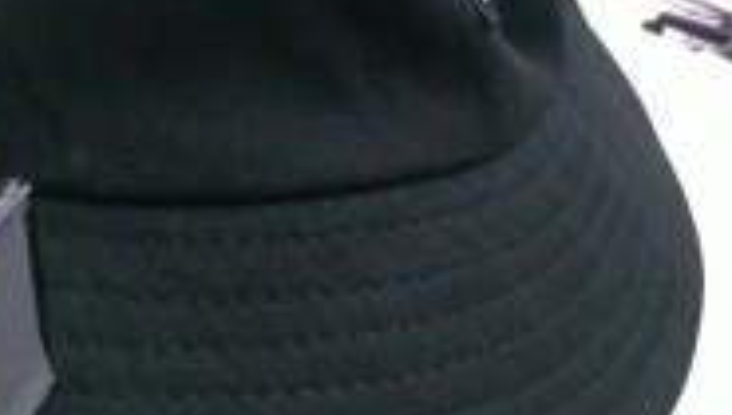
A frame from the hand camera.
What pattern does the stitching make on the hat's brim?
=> The stitching runs in evenly spaced, curved rows that follow the shape of the brim.
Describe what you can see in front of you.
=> A dark, nearly black fabric hat fills most of the view, with its wide brim curving down towards the right. A flat grey piece sits at the left edge, and a small dark object shows in the top right corner against a bright white background.
please estimate depth for pixel (73, 361)
[cm]
=> Approximately 13.9cm.
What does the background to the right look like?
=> Plain, bright white
Measure how far the stitched brim @ (330, 353) and pixel (73, 361) are from each other. [cm]
=> Approximately 4.3cm.
i need the depth for the stitched brim @ (330, 353)
[cm]
=> Approximately 14.9cm.
Okay, pixel (223, 294) versus pixel (674, 88): which one's closer to the camera?
=> Pixel (223, 294).
